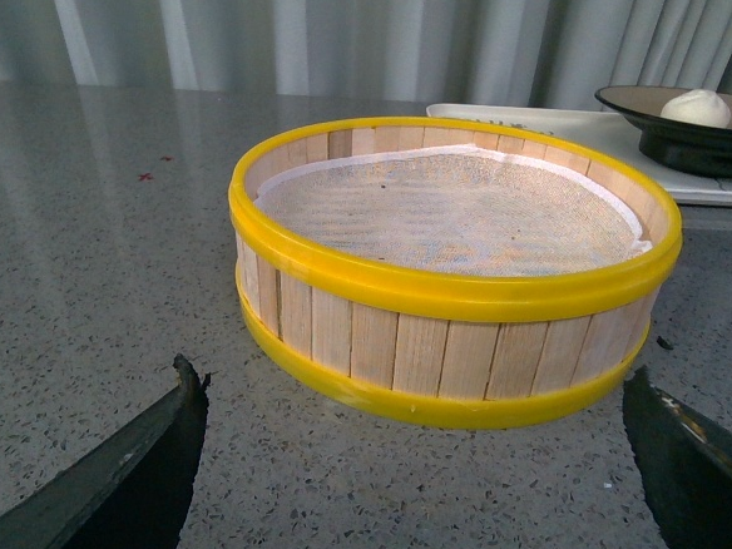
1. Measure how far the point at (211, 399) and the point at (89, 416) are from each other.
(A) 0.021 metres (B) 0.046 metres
B
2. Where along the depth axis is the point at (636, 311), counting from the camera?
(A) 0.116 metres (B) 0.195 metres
B
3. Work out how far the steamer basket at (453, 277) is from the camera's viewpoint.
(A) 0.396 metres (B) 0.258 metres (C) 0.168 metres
C
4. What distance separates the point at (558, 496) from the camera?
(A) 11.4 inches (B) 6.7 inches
B
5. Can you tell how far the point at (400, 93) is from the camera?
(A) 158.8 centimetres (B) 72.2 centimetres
B
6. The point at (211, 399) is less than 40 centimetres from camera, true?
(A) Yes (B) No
A
